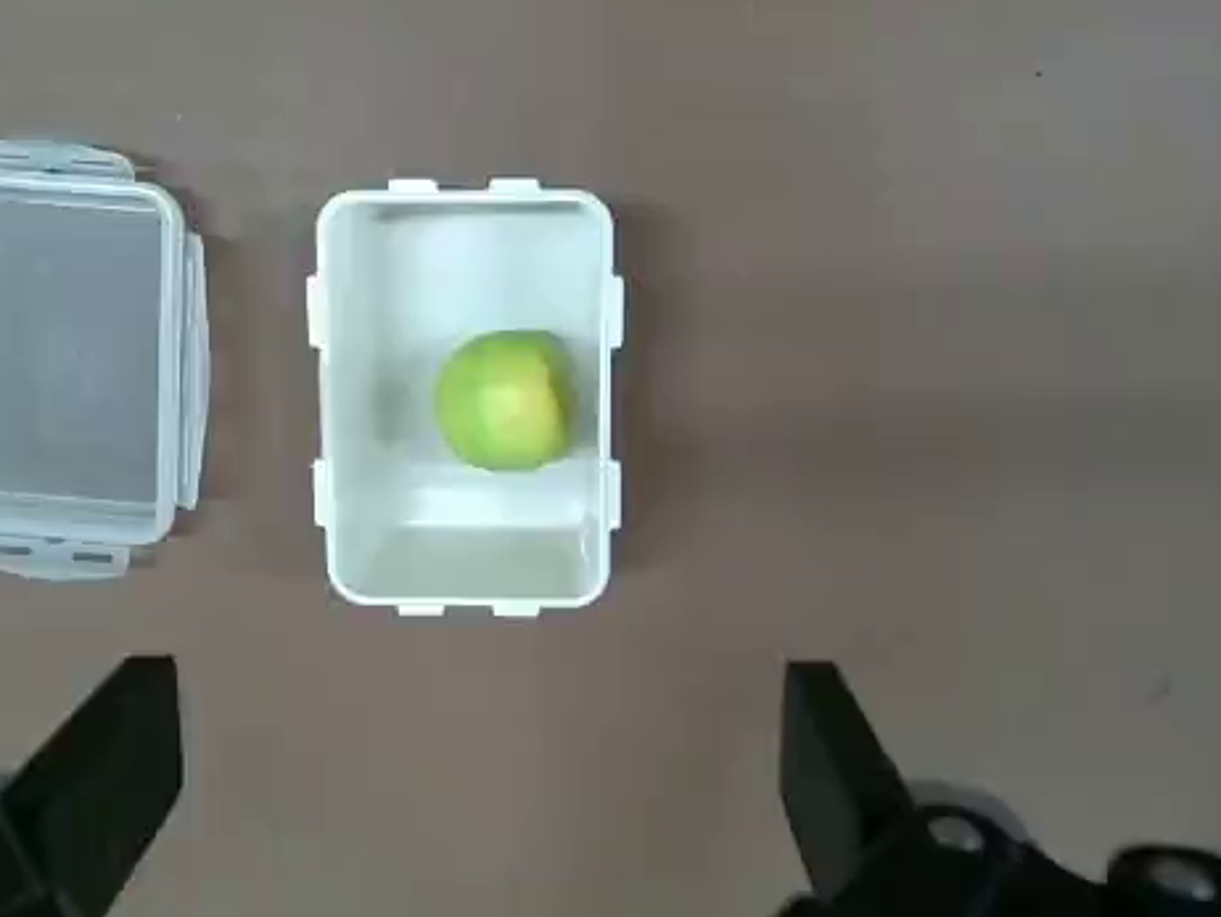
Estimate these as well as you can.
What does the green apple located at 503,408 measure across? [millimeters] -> 74
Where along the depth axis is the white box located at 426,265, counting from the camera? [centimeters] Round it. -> 62
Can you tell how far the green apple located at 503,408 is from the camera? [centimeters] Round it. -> 56
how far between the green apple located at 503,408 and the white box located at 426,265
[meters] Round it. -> 0.11
